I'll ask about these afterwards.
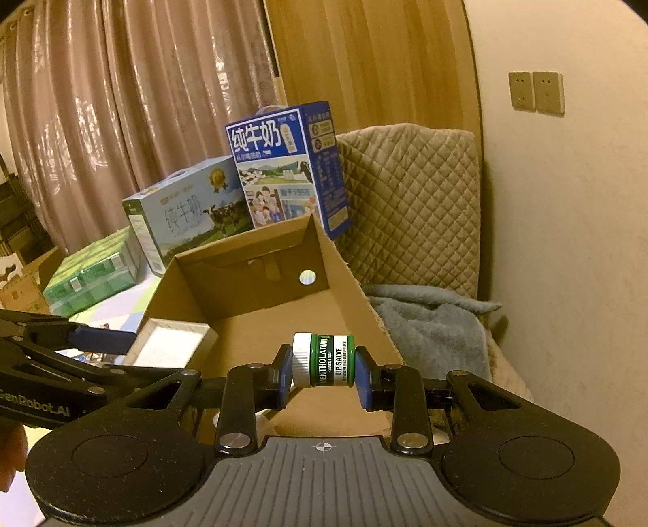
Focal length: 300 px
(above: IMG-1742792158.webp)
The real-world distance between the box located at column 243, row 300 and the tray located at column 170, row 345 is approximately 26.9 centimeters.
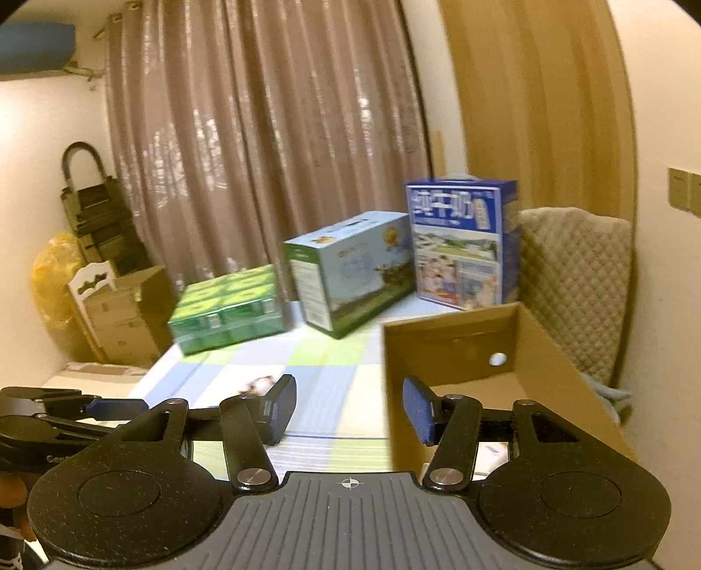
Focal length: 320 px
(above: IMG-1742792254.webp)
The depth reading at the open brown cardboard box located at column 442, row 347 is 47.4 centimeters.
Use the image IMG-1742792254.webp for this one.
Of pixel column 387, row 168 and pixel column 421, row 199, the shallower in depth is pixel column 421, row 199.
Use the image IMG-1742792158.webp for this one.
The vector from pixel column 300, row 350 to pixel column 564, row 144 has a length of 62.7 centimeters.
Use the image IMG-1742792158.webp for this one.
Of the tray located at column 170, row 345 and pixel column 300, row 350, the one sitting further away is the tray located at column 170, row 345.
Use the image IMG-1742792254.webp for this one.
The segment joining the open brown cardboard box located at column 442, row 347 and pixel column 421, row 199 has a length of 34.0 centimeters.
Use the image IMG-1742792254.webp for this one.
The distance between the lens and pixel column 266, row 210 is 155.9 centimeters.
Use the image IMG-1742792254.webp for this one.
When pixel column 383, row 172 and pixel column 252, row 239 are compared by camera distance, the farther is pixel column 252, row 239.
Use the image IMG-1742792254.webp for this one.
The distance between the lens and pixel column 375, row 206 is 151.5 centimeters.
